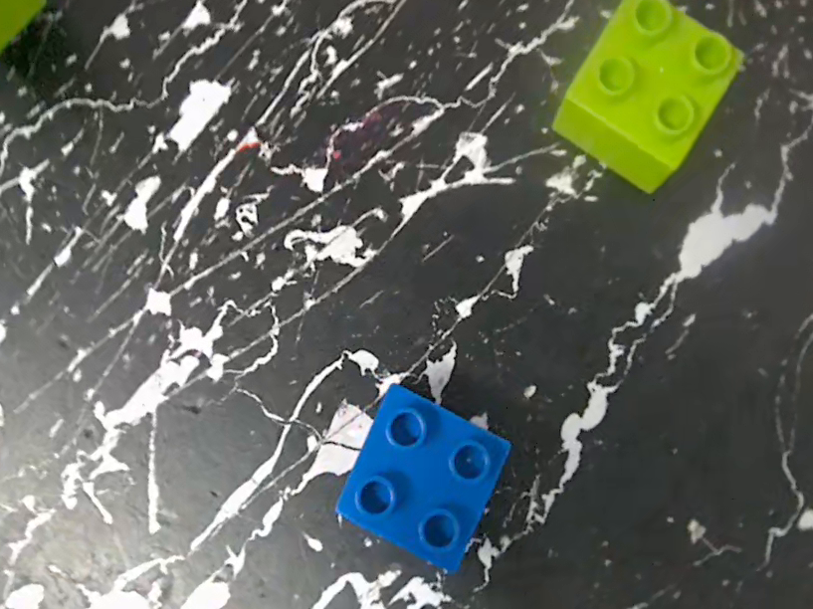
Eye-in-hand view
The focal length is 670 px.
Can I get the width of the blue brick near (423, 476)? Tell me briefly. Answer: Approximately 1.2 inches.
